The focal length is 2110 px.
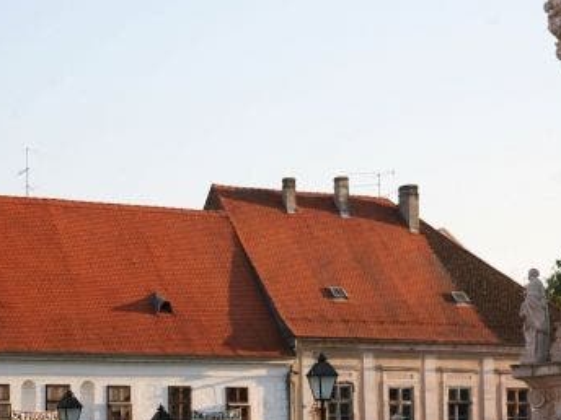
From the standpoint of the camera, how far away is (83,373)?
201 ft

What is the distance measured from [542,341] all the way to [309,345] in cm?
2787

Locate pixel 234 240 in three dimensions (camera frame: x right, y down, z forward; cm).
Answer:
(-151, 98, 6873)

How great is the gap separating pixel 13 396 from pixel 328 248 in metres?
13.5

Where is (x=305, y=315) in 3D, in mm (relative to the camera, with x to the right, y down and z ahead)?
(788, 3282, 65704)

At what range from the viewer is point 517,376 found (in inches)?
1447

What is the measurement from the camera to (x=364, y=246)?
70.1 metres

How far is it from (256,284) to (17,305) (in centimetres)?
856

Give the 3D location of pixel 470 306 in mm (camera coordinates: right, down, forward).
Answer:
(6265, 3199, 69344)

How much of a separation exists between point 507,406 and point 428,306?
4144 millimetres

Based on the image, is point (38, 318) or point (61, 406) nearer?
point (61, 406)

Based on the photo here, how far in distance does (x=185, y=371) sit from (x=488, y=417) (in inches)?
420

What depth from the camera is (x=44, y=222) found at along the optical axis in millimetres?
66105

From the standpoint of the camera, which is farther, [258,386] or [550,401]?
[258,386]

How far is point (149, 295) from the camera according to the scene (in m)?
64.8

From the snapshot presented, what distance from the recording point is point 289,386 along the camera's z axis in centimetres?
6424

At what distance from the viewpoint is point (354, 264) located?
68.9 meters

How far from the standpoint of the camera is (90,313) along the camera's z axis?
206ft

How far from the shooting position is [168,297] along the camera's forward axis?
65.0 m

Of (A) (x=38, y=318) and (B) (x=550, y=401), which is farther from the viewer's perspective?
(A) (x=38, y=318)

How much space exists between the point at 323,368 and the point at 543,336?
601 centimetres
